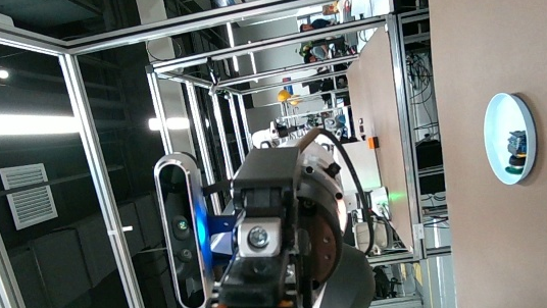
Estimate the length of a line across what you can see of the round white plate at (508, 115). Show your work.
Physical span ≈ 17.5 cm
Opposite edges: (505, 93), (515, 183)
Apparent span = √((515 − 505)² + (183 − 93)²) = 91 px
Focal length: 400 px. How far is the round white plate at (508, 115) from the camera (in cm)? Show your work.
Distance = focal length × physical span / apparent span = 400 × 17.5 / 91 = 76.9 cm
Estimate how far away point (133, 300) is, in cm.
145.6
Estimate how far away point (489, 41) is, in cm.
82.8
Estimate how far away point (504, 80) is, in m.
0.79
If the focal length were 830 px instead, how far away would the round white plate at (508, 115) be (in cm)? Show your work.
Distance = focal length × physical span / apparent span = 830 × 17.5 / 91 = 159.6 cm
